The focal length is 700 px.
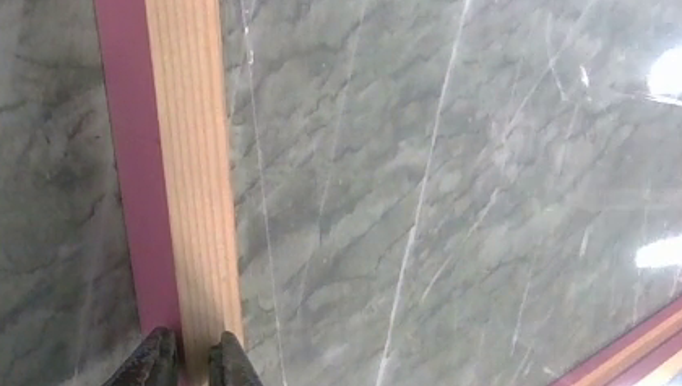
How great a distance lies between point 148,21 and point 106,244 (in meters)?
0.049

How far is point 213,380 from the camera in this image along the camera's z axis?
0.113 meters

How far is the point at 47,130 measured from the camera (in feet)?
0.425

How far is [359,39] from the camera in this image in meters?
0.183

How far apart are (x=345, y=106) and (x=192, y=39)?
6.3cm

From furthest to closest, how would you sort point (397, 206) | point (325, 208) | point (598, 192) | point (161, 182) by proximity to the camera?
point (598, 192)
point (397, 206)
point (325, 208)
point (161, 182)

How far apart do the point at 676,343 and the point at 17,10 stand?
35.7 centimetres

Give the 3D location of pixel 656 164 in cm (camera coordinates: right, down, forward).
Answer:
(13.1, -1.1, 32.5)

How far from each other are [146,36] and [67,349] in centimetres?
6.9

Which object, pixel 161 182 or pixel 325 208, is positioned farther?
pixel 325 208

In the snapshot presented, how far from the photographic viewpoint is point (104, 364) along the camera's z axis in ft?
0.494

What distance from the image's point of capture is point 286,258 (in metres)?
0.183

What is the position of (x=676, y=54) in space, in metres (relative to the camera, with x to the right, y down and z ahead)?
(0.130, -0.053, 0.308)

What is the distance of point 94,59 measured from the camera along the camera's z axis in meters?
0.134

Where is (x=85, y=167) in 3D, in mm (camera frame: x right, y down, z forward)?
(-52, -5, 137)

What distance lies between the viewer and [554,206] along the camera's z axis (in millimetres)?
274

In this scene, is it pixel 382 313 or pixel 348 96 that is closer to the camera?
pixel 348 96

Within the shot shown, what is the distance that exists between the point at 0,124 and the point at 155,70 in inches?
1.21

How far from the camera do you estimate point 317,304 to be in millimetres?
196

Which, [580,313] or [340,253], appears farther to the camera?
[580,313]

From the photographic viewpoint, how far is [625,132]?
297mm

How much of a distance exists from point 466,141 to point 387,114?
39 millimetres

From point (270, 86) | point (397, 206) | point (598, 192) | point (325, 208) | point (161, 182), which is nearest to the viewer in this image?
point (161, 182)
